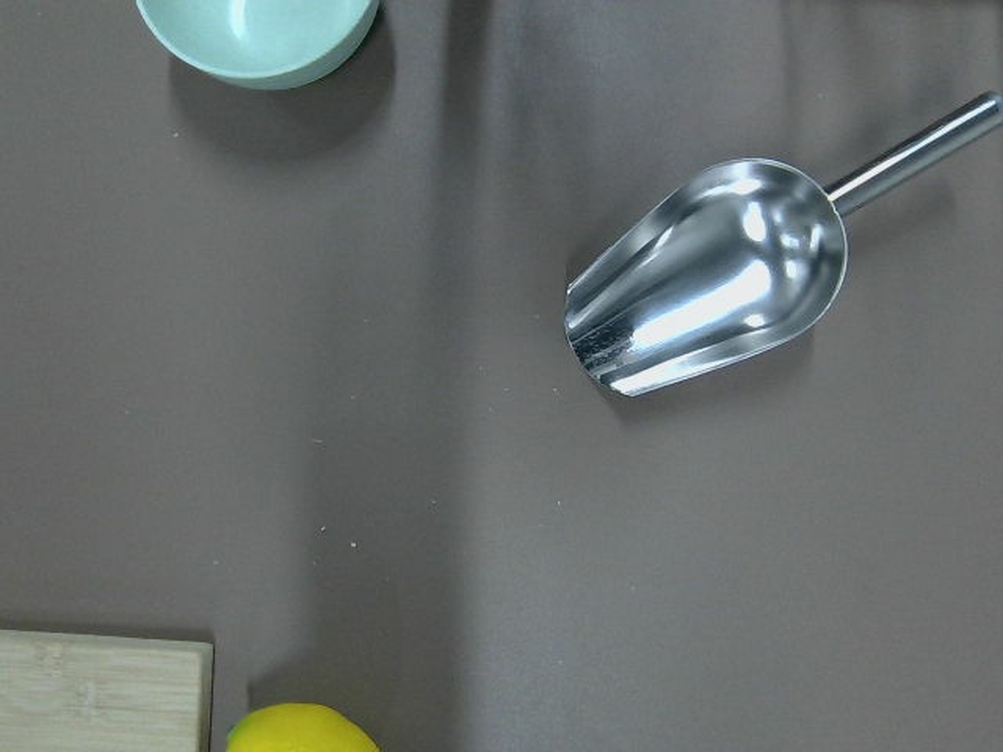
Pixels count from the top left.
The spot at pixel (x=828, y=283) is thirty-nine millimetres above the table.
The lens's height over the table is four hundred nine millimetres.
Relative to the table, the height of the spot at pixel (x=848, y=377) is zero millimetres.
